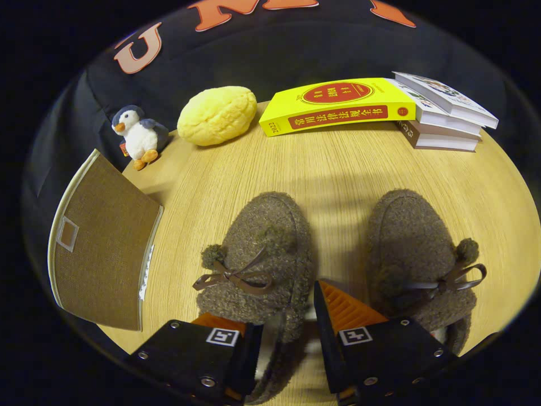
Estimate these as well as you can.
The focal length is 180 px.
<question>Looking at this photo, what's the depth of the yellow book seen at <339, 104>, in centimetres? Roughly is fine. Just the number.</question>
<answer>23</answer>
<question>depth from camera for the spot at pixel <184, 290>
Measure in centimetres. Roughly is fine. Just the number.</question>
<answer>19</answer>
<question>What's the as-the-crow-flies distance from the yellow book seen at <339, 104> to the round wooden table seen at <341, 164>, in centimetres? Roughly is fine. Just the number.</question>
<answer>12</answer>
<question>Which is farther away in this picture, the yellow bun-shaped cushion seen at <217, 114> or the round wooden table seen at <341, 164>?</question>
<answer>yellow bun-shaped cushion</answer>
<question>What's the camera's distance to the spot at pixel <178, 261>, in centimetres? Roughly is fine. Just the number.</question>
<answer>22</answer>
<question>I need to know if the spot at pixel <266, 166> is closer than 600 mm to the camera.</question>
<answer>Yes.</answer>
